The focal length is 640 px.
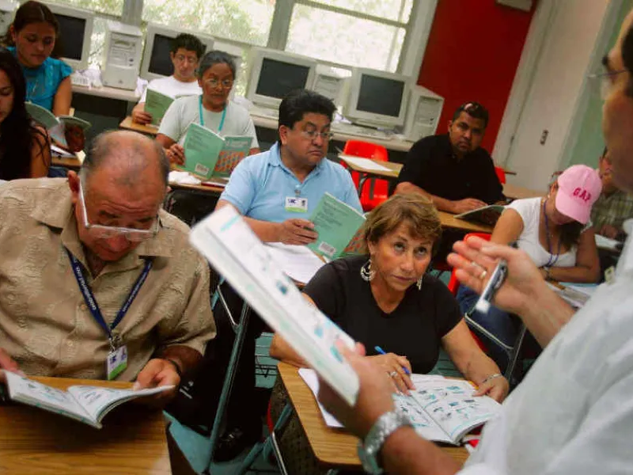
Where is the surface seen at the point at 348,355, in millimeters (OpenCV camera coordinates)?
(47, 173, 944)

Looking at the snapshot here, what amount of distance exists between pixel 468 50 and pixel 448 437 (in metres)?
6.31

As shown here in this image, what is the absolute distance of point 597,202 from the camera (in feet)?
11.0

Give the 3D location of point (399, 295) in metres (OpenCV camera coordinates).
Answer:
(0.29, 0.21, 2.27)

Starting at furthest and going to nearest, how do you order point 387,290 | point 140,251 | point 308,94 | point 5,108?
point 308,94 → point 5,108 → point 387,290 → point 140,251

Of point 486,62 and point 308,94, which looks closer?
point 308,94

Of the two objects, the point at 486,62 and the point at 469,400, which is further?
the point at 486,62

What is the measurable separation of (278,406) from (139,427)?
0.75 metres

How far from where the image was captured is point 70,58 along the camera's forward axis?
5814 mm

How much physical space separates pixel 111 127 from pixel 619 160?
6353 mm

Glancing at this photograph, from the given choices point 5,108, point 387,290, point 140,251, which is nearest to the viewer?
point 140,251

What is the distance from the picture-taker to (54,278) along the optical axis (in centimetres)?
168

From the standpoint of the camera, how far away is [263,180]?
3246 millimetres

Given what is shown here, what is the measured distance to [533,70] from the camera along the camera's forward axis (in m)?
7.25

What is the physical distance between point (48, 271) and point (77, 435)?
483 mm

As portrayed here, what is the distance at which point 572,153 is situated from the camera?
6.43 meters

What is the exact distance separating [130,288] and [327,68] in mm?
5139

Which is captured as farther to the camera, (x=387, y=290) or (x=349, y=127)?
(x=349, y=127)

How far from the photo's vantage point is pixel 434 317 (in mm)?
2295

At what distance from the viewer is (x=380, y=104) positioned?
670 centimetres

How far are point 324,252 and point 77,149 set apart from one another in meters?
1.80

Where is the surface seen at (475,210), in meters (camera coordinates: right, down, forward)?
(1.00, -0.17, 4.00)

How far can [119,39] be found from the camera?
5870mm
